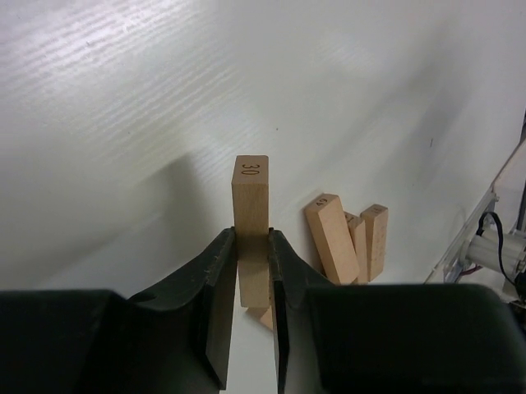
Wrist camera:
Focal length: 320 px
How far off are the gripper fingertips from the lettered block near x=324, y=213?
9.5 centimeters
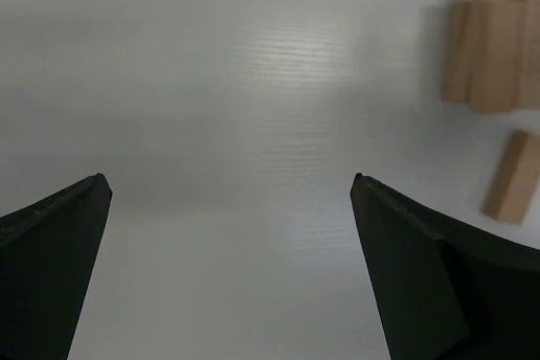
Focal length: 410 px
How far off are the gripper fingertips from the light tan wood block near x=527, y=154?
28.6 centimeters
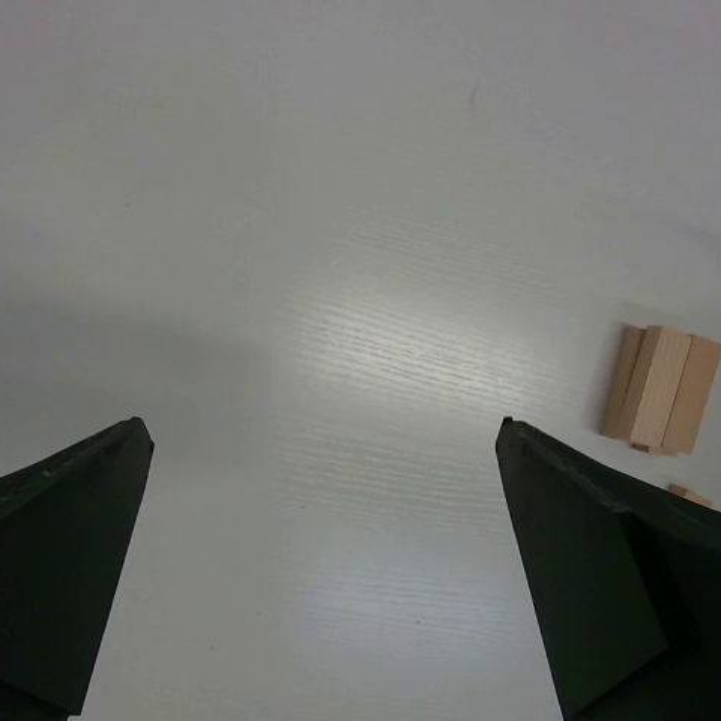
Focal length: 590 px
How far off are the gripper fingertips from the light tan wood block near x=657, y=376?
29.8 centimeters
